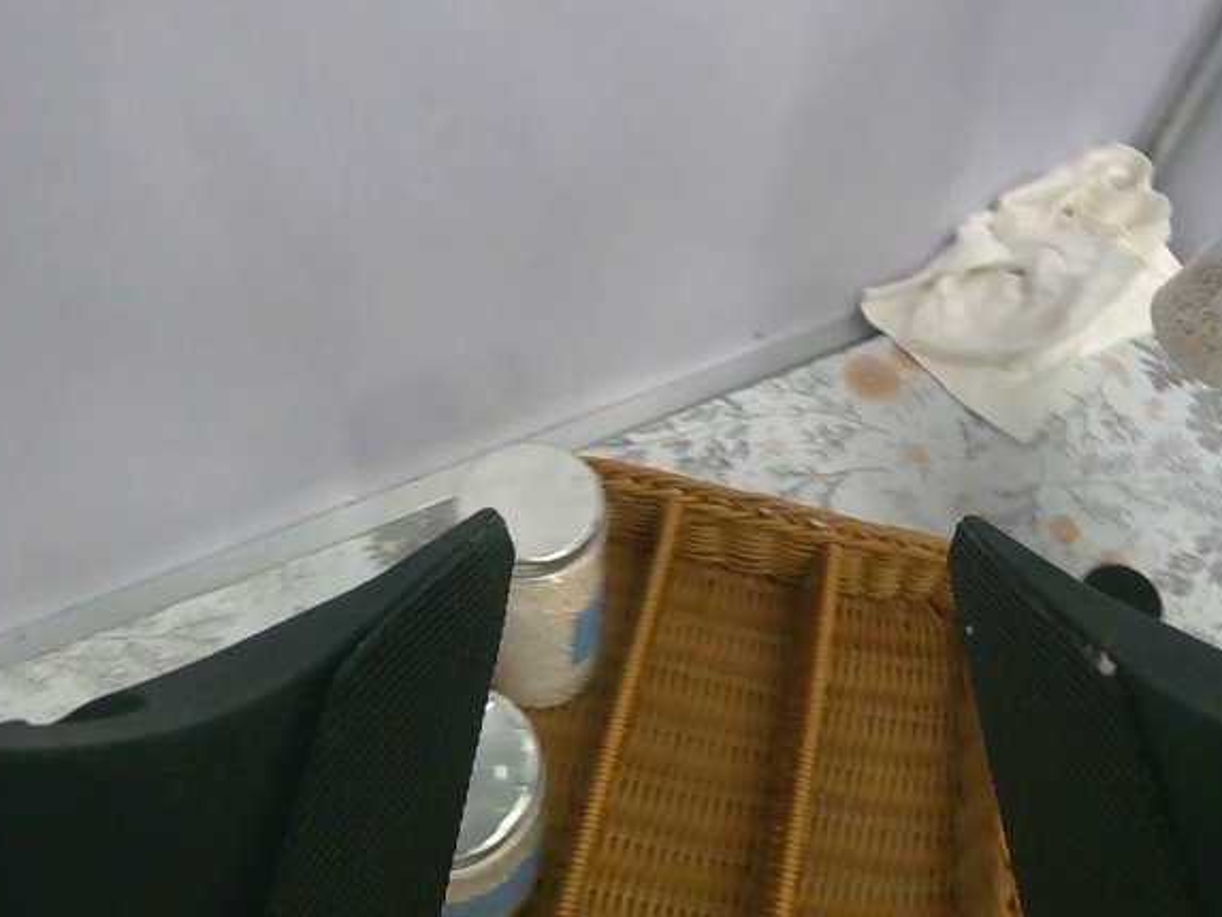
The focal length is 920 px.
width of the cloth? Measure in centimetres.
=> About 14.1 cm.
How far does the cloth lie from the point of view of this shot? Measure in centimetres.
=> 64.8 cm or so.
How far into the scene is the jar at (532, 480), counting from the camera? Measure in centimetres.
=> Looks like 36.3 cm.
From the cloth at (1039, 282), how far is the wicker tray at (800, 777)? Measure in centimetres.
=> Approximately 39.6 cm.
